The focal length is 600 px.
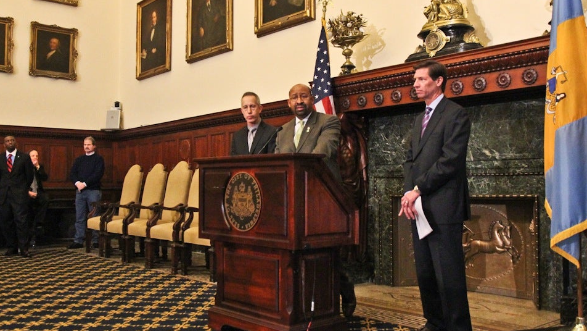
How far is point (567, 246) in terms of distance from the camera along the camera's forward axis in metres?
3.96

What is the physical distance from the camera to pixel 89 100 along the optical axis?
11.2m

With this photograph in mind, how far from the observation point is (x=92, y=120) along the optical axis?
11.2 metres

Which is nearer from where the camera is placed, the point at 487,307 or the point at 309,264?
the point at 309,264

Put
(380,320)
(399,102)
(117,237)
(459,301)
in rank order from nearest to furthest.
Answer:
(459,301) < (380,320) < (399,102) < (117,237)

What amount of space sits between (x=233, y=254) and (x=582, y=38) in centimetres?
264

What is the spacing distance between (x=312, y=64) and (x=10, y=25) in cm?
610

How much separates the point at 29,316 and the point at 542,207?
13.4 ft

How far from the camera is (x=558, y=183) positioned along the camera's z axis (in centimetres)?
394

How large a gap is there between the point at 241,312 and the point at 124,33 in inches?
349

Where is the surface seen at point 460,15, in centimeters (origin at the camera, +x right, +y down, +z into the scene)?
(143, -128, 516)

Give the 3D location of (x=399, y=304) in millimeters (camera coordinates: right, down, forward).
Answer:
(884, 1158, 5015)

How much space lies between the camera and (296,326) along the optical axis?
3.53 meters

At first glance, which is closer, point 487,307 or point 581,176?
point 581,176

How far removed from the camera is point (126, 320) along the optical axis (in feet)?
14.0

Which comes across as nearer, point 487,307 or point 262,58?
point 487,307

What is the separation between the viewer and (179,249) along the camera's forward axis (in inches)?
266

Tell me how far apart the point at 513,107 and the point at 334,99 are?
1.72 metres

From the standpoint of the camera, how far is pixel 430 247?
3596mm

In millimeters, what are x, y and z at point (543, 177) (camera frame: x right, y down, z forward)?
(2030, 98, 4890)

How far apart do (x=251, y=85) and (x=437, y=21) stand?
3588 mm

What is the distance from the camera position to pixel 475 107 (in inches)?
210

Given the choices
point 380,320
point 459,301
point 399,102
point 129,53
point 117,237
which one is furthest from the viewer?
point 129,53
